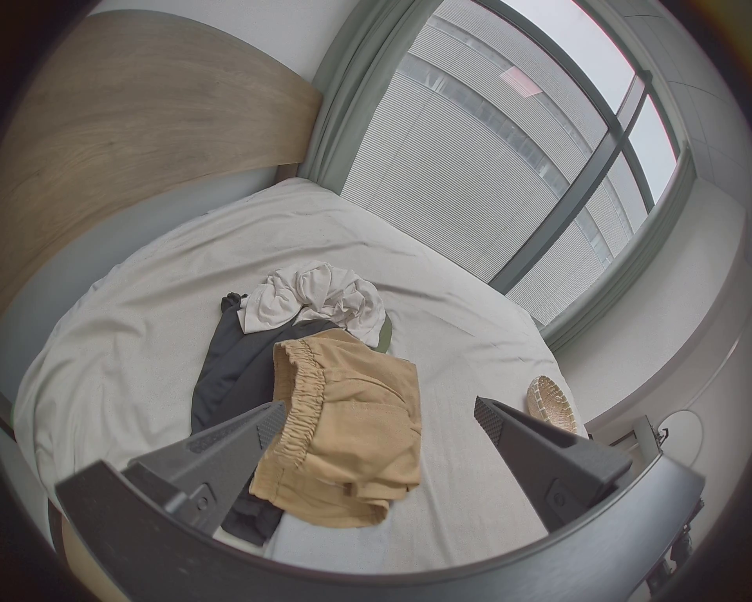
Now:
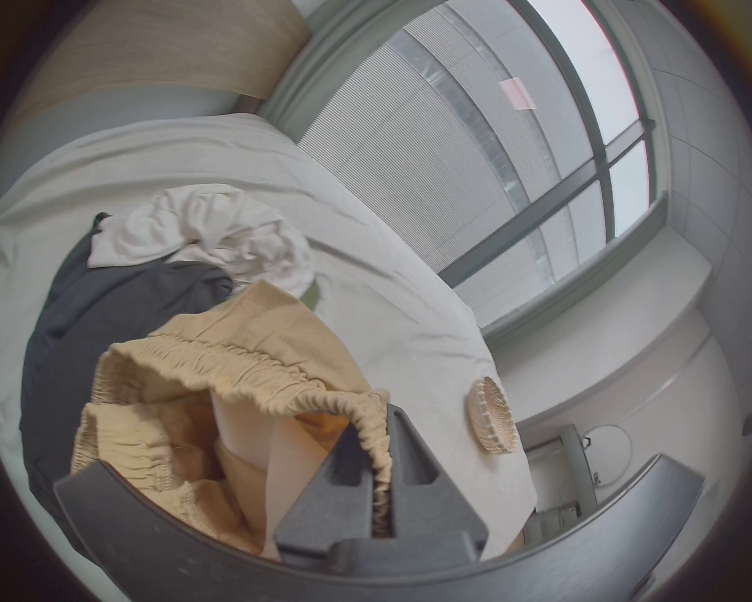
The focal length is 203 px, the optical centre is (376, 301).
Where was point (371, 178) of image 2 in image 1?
[410, 209]
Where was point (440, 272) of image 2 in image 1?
[491, 279]
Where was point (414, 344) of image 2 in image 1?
[472, 354]
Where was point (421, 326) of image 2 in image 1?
[477, 337]
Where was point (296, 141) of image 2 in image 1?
[338, 192]
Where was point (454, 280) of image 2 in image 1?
[506, 285]
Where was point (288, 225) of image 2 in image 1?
[362, 280]
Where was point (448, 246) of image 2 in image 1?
[494, 254]
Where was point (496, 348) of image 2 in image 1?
[561, 346]
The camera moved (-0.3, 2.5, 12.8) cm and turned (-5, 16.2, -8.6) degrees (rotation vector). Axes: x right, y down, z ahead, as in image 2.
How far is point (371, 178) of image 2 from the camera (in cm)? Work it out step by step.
Same point in image 1: (410, 209)
Lens distortion: too large to triangulate
Depth by eye ≈ 103.7 cm
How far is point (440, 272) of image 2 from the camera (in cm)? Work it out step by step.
Same point in image 1: (491, 279)
Lens distortion: too large to triangulate
Depth by eye ≈ 155.5 cm
